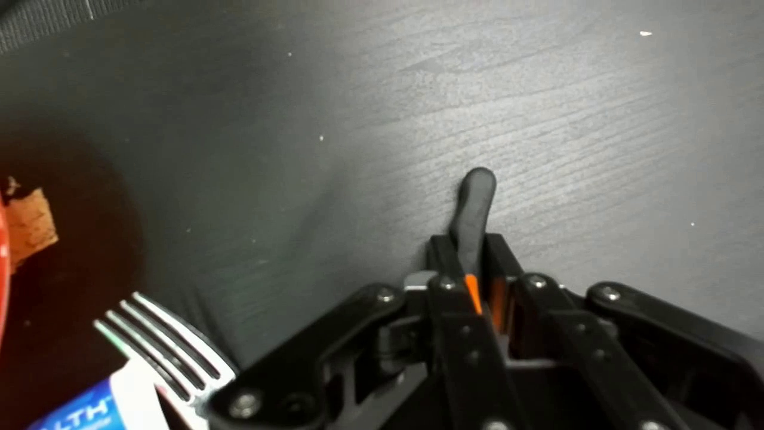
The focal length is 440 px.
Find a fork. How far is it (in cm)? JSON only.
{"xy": [152, 336], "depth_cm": 16.4}
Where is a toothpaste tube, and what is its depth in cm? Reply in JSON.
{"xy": [117, 407], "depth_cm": 15.8}
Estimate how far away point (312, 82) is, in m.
0.184
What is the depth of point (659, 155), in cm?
17.9
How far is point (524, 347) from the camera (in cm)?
12.2
